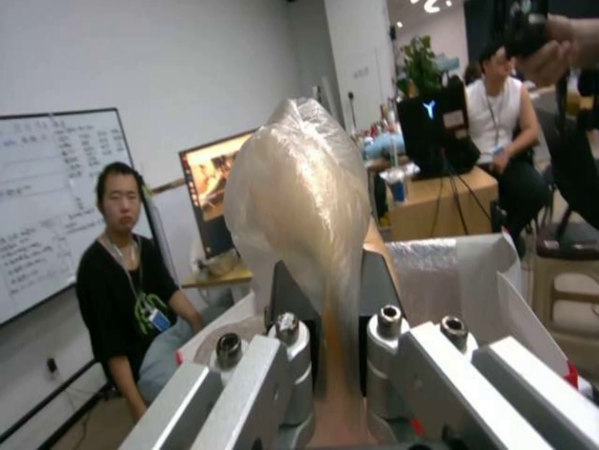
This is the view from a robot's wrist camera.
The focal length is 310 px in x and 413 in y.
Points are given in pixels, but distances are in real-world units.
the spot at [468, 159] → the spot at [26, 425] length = 2.93 m
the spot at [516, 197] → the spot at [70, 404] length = 3.31 m
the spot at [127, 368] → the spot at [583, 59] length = 1.76 m
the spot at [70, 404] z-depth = 2.15 m
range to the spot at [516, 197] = 2.05 m
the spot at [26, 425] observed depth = 1.92 m
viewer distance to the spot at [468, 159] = 1.62 m
